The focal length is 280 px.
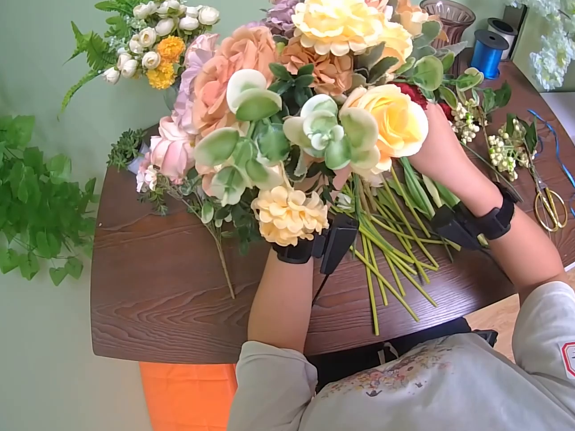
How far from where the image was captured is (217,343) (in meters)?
0.415

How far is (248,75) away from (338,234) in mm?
200

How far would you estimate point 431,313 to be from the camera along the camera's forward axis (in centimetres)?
34.3

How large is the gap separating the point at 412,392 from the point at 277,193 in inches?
8.90

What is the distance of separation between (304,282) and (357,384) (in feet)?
0.435

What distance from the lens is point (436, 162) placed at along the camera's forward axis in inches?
8.47

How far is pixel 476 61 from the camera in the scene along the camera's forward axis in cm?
46.8

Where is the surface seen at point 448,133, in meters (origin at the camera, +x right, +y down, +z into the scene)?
(0.142, -0.074, 0.208)

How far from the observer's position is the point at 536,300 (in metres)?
0.199

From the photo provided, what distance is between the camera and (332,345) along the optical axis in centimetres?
36.8

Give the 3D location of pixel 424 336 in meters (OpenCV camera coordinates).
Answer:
(0.264, 0.247, 0.461)

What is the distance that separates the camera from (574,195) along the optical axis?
314mm

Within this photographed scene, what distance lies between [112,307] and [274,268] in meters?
0.455

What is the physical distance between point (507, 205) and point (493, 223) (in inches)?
1.00

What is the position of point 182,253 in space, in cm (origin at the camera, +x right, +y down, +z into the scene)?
(-19.9, 7.2, 49.3)

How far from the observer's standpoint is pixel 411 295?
14.23 inches

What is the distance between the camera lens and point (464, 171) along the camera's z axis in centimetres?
21.1
